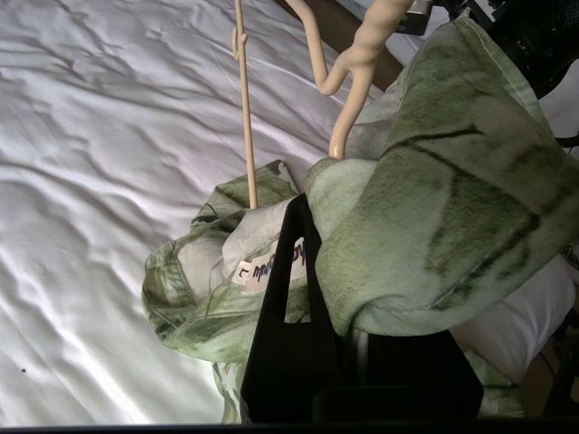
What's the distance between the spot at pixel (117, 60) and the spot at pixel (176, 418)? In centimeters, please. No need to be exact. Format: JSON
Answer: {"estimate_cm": 44}
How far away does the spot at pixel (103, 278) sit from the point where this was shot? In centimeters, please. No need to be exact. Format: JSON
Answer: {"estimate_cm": 37}
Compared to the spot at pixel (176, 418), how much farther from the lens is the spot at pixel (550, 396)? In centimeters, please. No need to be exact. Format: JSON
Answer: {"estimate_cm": 12}
